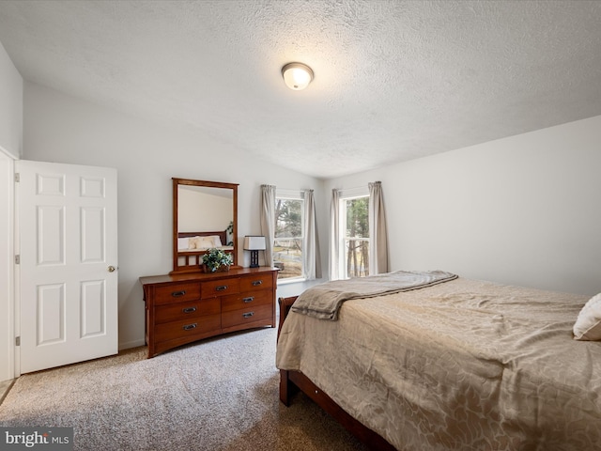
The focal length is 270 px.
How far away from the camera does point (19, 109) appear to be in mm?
2586

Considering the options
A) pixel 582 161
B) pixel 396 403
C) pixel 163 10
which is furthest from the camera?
pixel 582 161

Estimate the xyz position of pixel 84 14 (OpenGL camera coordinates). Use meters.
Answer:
(-1.45, 1.41, -1.83)

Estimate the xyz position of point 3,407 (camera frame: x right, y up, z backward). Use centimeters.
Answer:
(-221, -135, -203)

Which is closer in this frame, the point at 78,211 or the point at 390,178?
the point at 78,211

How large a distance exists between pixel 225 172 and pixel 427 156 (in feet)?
8.66

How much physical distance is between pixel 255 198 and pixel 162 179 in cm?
126

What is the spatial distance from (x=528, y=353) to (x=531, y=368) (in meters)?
0.10

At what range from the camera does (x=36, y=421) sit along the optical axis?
1879 millimetres

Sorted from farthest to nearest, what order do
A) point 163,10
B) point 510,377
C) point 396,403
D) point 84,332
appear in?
point 84,332
point 163,10
point 396,403
point 510,377

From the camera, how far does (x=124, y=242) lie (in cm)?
311

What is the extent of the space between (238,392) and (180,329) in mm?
1124

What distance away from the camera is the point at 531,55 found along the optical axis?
5.62 feet

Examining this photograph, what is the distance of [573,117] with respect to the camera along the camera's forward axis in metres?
2.28

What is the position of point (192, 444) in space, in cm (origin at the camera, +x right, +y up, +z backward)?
(-66, -134, -167)

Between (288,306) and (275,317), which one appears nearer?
(288,306)

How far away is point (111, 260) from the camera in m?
2.84

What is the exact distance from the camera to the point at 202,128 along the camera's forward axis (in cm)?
333

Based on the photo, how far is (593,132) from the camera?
7.32 feet

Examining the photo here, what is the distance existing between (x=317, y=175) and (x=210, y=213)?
6.12ft

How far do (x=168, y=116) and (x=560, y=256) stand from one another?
4155mm

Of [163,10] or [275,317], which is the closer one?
[163,10]

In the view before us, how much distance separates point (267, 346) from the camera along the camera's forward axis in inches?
121
